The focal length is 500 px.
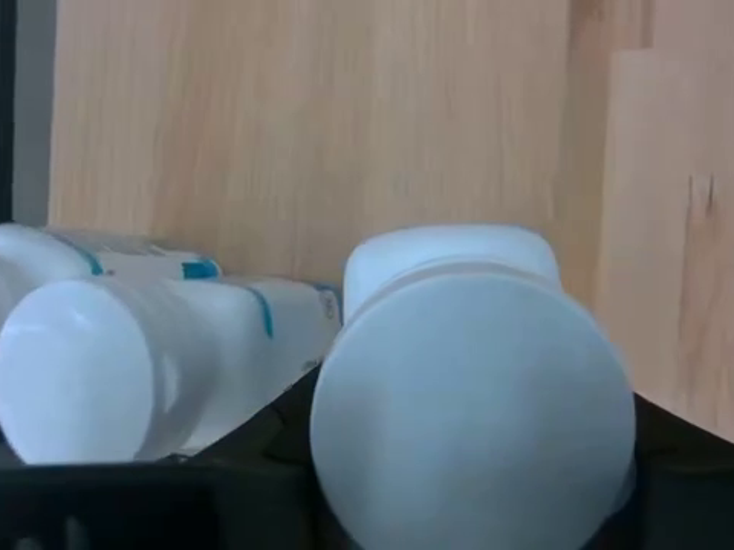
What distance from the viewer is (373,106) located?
15.6 centimetres

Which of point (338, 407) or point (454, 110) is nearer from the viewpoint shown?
point (338, 407)

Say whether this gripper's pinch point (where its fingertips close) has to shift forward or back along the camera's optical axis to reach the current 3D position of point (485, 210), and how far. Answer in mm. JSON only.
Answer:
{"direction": "forward", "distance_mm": 37}

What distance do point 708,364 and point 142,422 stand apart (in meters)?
0.274

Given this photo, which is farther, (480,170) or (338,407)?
(480,170)

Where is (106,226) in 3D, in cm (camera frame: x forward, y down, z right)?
(19.3, -1.8, -9.9)

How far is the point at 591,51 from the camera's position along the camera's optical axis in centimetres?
27.0

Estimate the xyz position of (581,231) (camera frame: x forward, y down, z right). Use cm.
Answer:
(27.3, -2.5, 12.1)

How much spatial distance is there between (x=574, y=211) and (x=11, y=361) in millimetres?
261

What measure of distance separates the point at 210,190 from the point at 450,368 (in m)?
0.140

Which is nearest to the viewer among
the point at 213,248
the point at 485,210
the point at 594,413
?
the point at 594,413

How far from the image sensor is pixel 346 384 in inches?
2.43

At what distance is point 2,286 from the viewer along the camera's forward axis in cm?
11.3

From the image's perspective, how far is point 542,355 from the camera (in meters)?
0.060

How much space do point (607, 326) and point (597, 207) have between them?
67mm

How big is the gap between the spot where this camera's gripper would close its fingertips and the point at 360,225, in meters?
0.063

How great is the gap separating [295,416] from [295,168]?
0.110 m

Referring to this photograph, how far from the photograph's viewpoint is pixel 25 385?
10.0cm

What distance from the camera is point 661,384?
26.0 cm

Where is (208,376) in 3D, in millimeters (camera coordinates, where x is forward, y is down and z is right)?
(110, 22, -34)

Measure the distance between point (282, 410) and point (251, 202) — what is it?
0.110 m

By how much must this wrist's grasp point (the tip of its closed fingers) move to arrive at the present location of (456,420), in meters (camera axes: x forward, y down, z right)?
(-0.049, -0.002, -0.005)

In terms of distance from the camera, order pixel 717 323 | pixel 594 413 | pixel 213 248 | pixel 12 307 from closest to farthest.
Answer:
pixel 594 413, pixel 12 307, pixel 213 248, pixel 717 323

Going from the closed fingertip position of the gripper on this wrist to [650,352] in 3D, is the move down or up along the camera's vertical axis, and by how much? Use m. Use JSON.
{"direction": "down", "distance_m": 0.022}

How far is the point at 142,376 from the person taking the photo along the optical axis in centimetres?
9.9

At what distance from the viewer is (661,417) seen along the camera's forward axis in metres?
0.068

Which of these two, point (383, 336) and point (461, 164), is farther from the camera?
point (461, 164)
